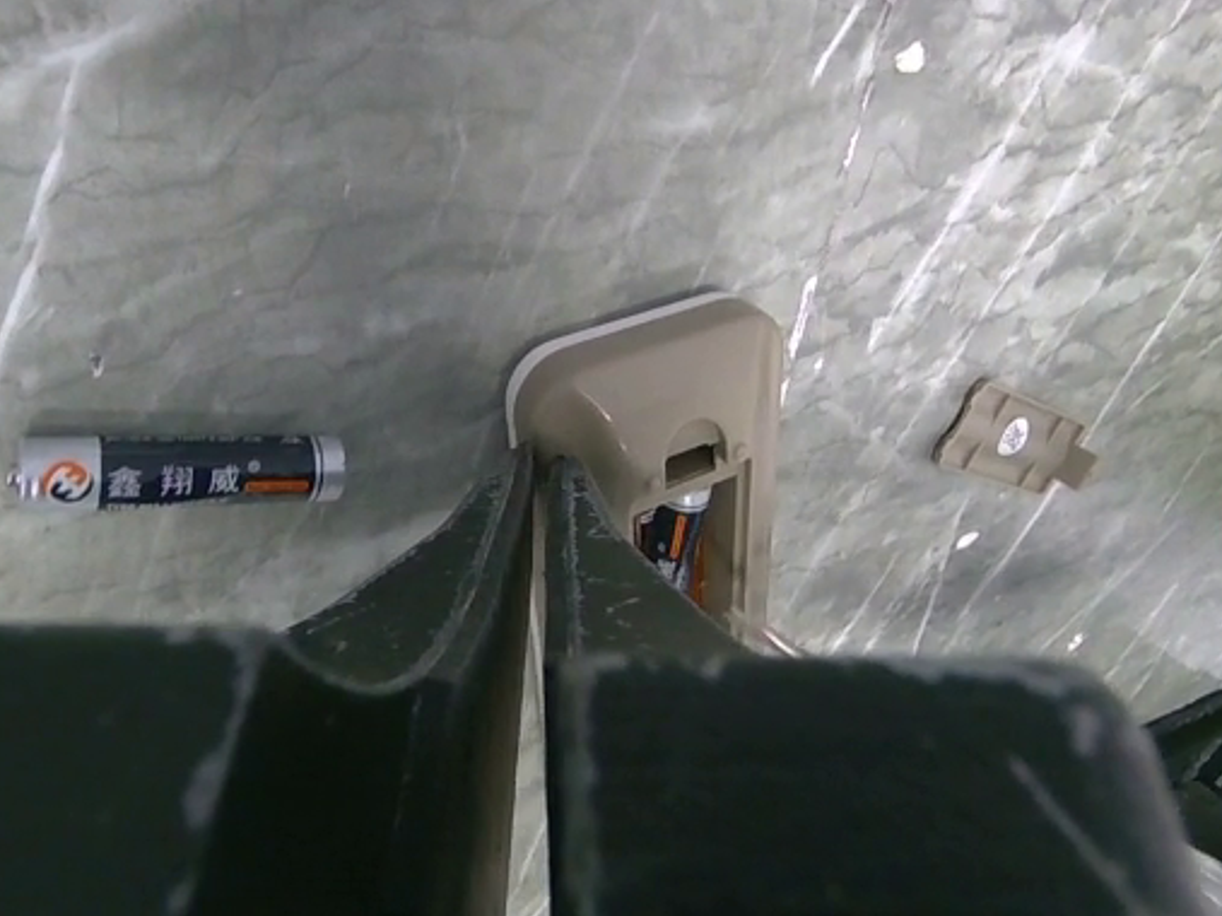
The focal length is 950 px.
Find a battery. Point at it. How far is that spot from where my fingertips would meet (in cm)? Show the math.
Where the fingertips would meet: at (542, 475), depth: about 14.9 cm
Battery: at (83, 476), depth: about 12.1 cm
Forward = object depth - fingertip depth = 12.1 - 14.9 = -2.8 cm
Right of the fingertips: about -5.8 cm
Down from the fingertips: about -0.3 cm
Straight-line distance = sqrt(forward^2 + right^2 + down^2) = sqrt((-2.8)^2 + (-5.8)^2 + (-0.3)^2) = 6.4 cm
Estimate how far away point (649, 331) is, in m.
0.16
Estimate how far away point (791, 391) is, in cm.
19.4
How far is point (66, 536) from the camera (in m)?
0.13
